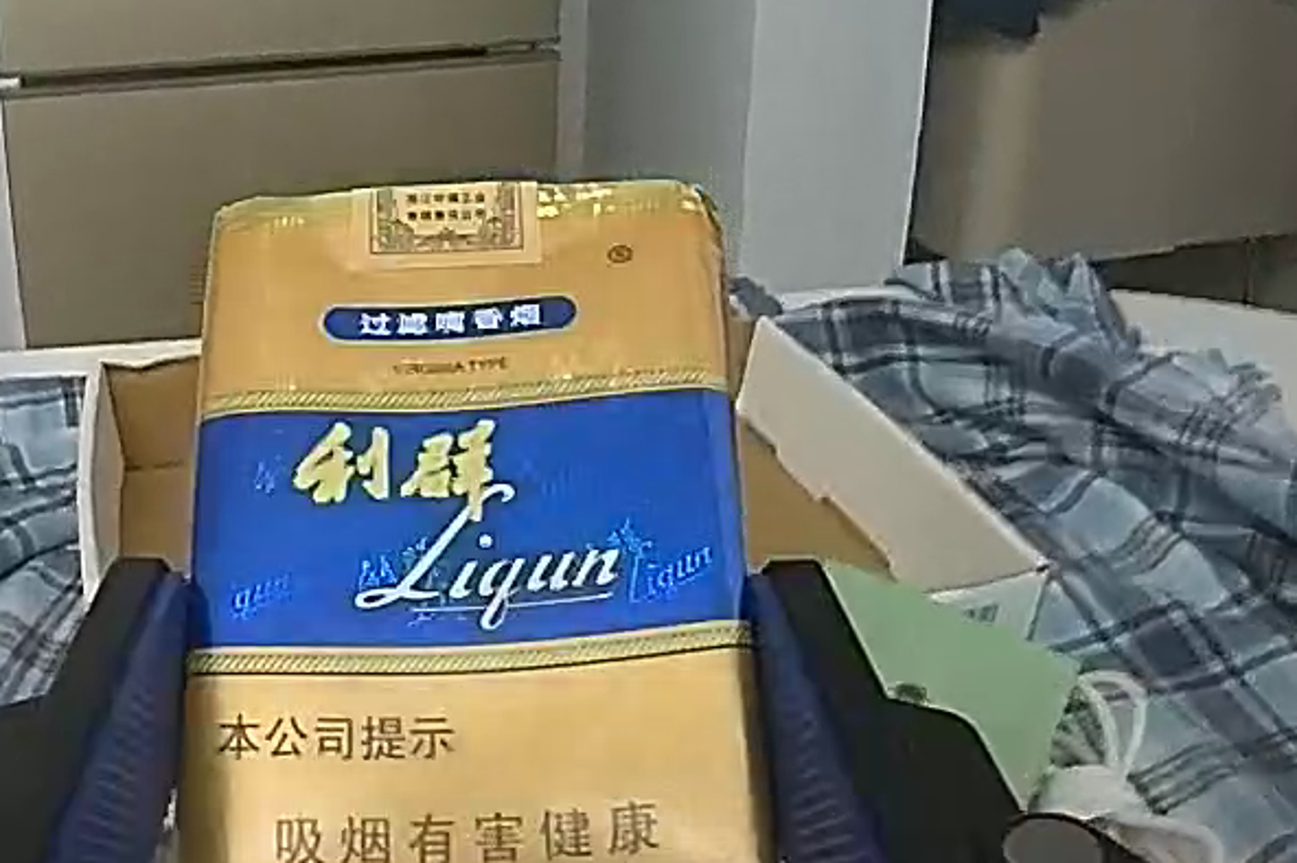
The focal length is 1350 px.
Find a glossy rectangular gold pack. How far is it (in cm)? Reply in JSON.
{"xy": [472, 745], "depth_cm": 10.9}
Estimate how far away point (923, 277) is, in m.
0.638
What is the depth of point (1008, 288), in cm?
59.5
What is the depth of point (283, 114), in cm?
121.3
